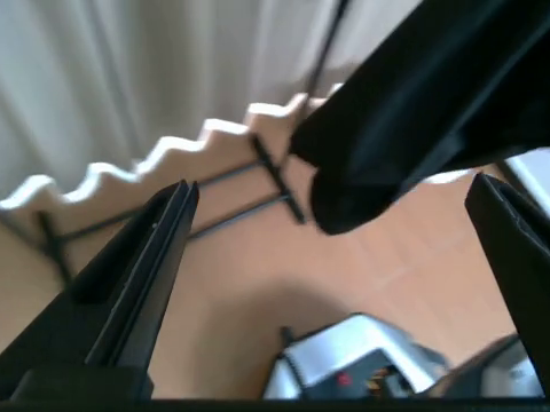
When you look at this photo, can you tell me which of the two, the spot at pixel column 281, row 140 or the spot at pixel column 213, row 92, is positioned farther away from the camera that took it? the spot at pixel column 281, row 140
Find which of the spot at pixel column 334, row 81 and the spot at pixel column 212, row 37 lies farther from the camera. the spot at pixel column 334, row 81
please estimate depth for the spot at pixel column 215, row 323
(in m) 1.17 m
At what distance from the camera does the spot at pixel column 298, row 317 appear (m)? 1.22 m
